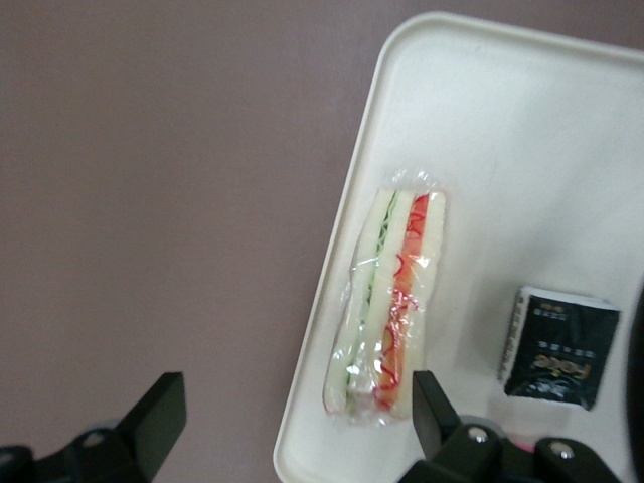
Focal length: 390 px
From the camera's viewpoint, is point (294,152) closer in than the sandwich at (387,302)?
No.
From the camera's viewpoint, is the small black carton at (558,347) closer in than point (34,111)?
Yes.
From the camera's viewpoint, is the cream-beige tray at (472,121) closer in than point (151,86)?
Yes.
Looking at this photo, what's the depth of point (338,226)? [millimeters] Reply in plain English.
From the lens, point (338,226) is about 284 millimeters away.
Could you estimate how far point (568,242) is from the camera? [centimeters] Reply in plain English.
The distance between the lens and point (568,242) is 25.3 centimeters.
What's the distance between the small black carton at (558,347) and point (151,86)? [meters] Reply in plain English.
The distance of the small black carton at (558,347) from point (151,86) is about 0.343 meters.
